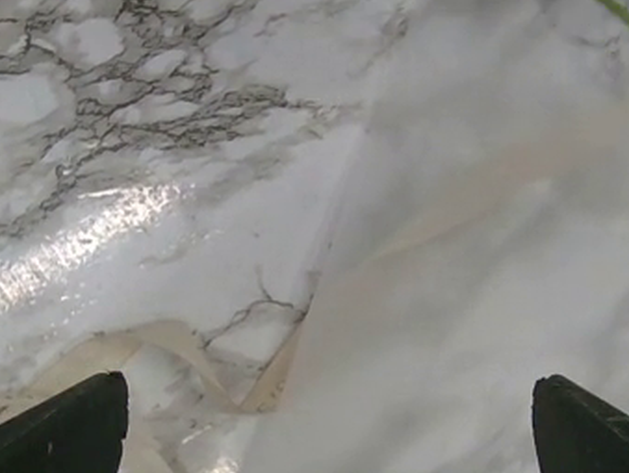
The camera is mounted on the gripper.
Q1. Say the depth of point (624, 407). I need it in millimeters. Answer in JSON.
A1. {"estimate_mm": 411}

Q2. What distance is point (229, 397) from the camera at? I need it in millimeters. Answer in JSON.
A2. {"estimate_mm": 368}

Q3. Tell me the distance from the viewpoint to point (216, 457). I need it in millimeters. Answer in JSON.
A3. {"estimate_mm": 366}

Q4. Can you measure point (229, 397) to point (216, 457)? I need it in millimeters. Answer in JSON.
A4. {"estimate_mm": 31}

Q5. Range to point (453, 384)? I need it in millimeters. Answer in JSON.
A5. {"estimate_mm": 391}

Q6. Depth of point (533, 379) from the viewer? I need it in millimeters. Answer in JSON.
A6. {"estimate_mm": 400}

